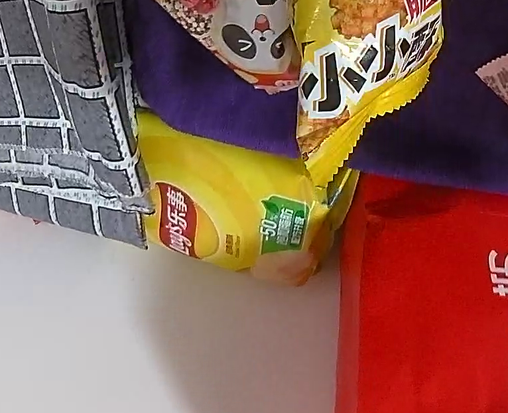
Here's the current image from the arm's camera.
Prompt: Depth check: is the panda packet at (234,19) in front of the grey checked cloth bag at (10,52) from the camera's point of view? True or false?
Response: True.

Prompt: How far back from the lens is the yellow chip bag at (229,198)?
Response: It's 9.6 inches away.

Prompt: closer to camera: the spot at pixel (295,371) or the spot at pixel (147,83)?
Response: Going with the spot at pixel (147,83).

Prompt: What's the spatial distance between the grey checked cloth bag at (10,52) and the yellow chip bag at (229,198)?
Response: About 6.7 inches apart.

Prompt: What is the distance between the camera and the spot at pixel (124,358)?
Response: Roughly 10.9 inches from the viewpoint.

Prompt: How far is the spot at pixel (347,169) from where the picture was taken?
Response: 8.8 inches from the camera.

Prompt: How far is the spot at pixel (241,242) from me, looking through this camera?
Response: About 10.3 inches from the camera.

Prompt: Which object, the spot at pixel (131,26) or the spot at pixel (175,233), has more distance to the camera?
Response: Looks like the spot at pixel (175,233).

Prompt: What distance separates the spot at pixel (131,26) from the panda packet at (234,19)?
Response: Around 3.7 inches, point to point.

